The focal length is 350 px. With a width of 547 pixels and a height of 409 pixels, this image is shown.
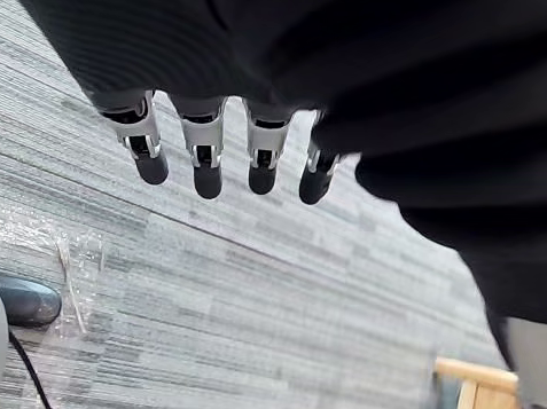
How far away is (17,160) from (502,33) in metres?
0.64

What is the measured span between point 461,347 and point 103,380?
95.3 centimetres

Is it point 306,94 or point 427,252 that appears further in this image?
point 427,252

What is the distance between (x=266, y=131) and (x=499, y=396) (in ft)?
3.14

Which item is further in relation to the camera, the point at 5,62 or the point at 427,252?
the point at 427,252

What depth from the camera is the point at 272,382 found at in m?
0.70

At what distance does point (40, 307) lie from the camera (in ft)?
1.65

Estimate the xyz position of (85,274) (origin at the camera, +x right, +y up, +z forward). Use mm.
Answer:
(-301, -113, 559)

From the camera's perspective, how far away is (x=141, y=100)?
127 millimetres

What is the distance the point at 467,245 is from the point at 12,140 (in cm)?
63.7

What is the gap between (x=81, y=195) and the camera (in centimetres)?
56.7

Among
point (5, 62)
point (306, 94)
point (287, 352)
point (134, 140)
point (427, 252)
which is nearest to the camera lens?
point (306, 94)

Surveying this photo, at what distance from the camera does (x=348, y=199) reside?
835mm

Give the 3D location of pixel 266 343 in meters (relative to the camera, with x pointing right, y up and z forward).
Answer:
(-0.014, -0.288, 0.704)

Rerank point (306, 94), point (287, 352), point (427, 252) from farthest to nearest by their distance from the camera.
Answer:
1. point (427, 252)
2. point (287, 352)
3. point (306, 94)

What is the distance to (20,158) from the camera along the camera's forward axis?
1.750ft

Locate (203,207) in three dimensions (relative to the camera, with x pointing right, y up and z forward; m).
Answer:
(-0.132, -0.008, 0.662)

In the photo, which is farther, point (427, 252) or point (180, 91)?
point (427, 252)

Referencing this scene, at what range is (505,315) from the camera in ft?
0.26

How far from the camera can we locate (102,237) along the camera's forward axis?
1.888ft

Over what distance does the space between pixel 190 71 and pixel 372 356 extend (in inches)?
35.42

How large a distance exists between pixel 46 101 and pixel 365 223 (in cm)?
68.2

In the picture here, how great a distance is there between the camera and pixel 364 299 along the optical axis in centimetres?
83.5
